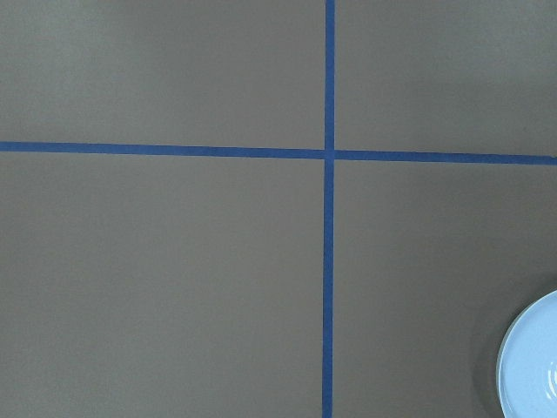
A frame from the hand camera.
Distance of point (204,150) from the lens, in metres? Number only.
0.428
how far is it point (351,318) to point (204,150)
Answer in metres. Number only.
0.233
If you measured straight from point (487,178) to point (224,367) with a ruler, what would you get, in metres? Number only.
0.339
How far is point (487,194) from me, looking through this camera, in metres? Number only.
0.427
